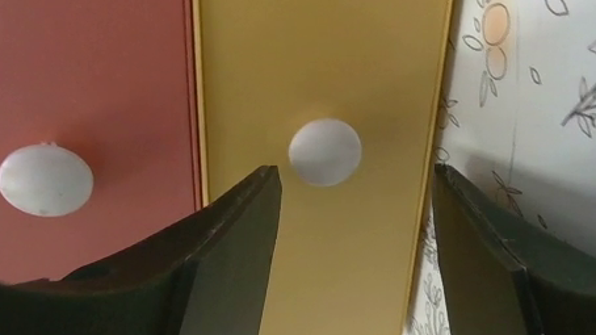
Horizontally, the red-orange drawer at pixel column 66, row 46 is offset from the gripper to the left.
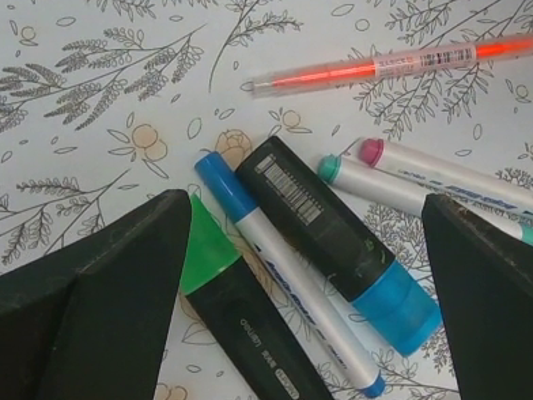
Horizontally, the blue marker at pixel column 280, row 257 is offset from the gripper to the left.
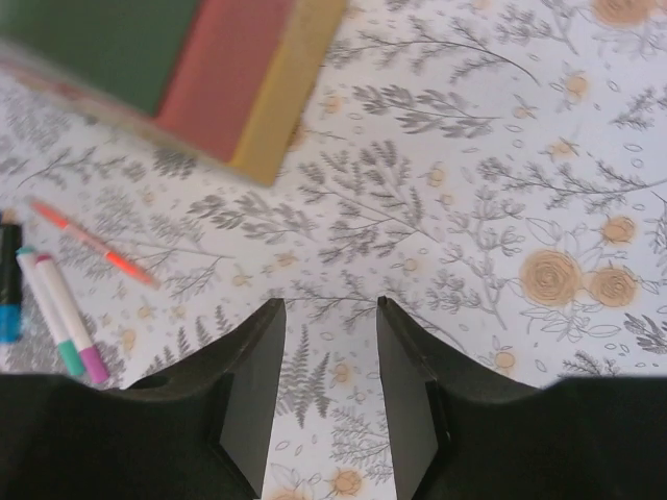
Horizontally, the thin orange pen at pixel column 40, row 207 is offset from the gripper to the left.
